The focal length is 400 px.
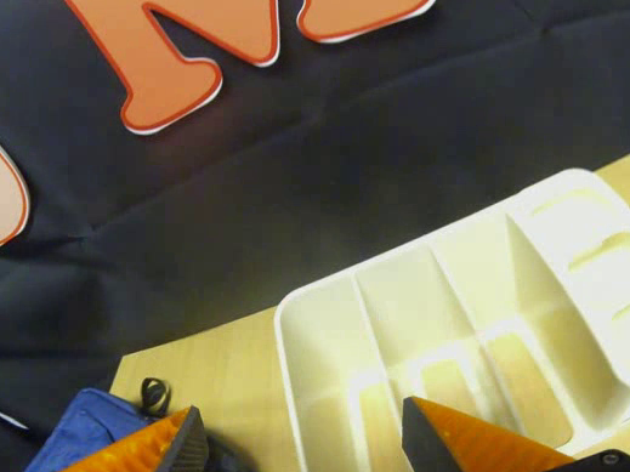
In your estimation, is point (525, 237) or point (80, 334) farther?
point (80, 334)

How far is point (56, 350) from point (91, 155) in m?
0.516

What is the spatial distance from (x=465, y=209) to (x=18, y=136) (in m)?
0.619

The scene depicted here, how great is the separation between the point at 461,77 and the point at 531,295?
0.948ft

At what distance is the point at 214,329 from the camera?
2.203ft

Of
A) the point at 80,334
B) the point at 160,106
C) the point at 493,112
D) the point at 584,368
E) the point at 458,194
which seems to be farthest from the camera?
the point at 80,334

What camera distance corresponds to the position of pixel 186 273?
55.6 cm

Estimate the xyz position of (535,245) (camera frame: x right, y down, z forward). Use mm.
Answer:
(197, 9, 305)

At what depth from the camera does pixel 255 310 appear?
64.7 centimetres

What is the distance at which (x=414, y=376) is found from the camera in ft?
1.393

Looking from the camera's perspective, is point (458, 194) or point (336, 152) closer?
point (336, 152)

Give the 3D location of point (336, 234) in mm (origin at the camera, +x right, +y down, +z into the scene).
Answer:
(31, -2, 541)

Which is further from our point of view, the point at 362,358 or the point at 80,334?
the point at 80,334

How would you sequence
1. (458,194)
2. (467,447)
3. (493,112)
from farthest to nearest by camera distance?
(458,194) > (493,112) > (467,447)

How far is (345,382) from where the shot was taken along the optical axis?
438 mm

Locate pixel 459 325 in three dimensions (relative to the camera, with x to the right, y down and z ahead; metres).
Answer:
(0.167, 0.115, 0.414)

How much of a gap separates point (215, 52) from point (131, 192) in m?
0.220

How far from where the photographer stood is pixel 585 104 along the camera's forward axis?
43.4cm

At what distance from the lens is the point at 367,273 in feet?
1.206

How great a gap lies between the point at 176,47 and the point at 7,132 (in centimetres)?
24.8

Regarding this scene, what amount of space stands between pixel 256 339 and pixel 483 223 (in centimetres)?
42.9

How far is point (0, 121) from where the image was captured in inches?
13.29

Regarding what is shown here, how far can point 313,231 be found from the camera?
531 millimetres
